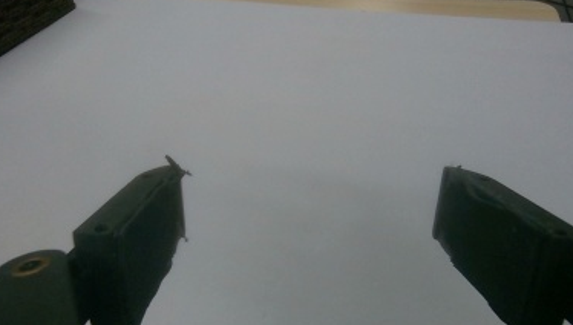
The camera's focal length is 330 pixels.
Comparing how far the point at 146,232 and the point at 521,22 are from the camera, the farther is the point at 521,22.
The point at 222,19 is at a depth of 38 centimeters.
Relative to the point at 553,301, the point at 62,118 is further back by 22 centimeters.
